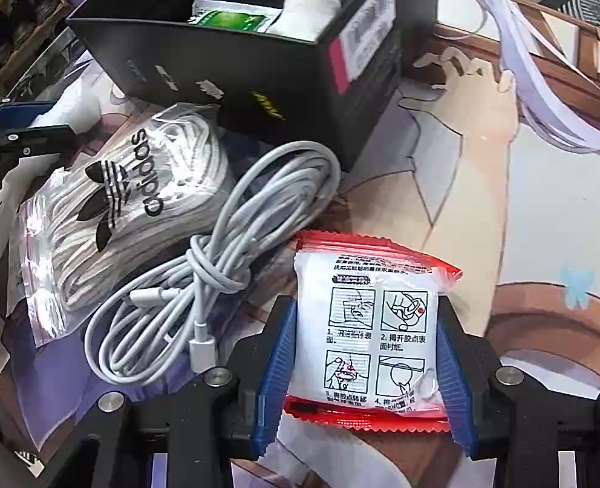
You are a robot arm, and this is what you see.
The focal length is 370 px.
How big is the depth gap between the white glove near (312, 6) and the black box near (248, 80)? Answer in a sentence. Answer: With the black box near (248, 80) set to zero depth, the white glove near (312, 6) sits at 29 millimetres.
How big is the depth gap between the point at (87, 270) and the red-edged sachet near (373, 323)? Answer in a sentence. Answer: With the red-edged sachet near (373, 323) set to zero depth, the point at (87, 270) sits at 30 millimetres.
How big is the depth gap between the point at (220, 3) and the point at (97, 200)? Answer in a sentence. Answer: With the point at (97, 200) set to zero depth, the point at (220, 3) sits at 66 millimetres.
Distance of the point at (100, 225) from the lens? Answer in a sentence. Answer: The picture puts the point at (100, 225) at a depth of 137 millimetres.
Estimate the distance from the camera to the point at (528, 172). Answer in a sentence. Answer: The point at (528, 172) sits 140 millimetres from the camera.
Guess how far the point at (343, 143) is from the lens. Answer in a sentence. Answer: The distance from the camera to the point at (343, 143) is 142 millimetres.
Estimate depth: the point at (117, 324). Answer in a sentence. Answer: From where the picture was taken, the point at (117, 324) is about 137 millimetres away.
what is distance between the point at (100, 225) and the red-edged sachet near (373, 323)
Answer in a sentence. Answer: In the real scene, the point at (100, 225) and the red-edged sachet near (373, 323) are separated by 112 millimetres, point to point.
